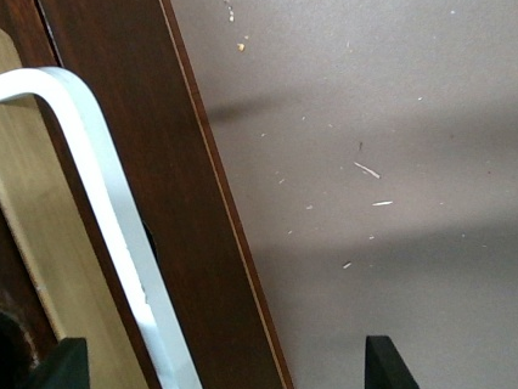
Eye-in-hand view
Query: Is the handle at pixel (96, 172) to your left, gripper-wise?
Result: yes
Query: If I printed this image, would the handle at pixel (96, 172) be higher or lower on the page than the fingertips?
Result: higher
